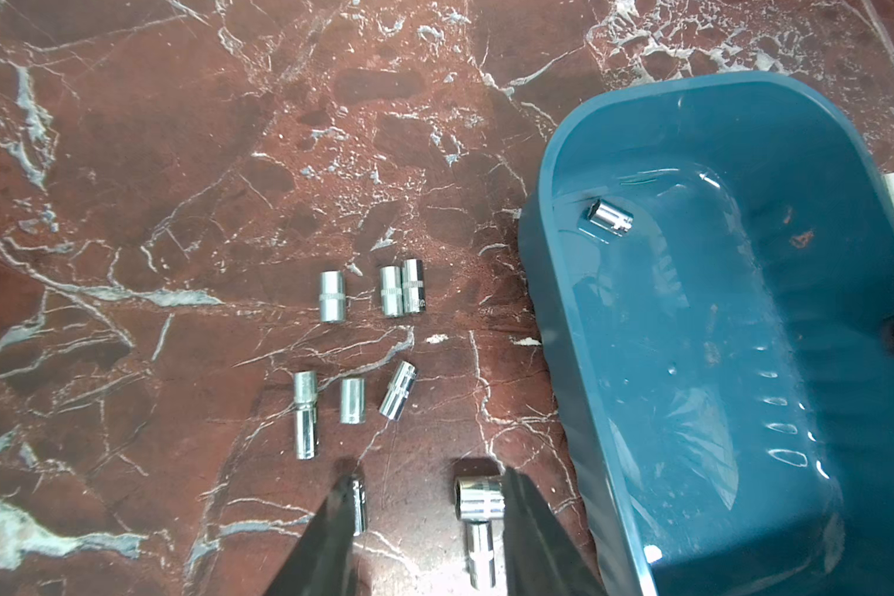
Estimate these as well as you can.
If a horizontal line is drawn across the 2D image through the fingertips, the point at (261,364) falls above it.
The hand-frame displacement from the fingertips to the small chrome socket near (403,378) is 0.5 in left, 1.7 in down and 3.4 in forward.
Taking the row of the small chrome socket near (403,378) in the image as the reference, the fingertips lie below it.
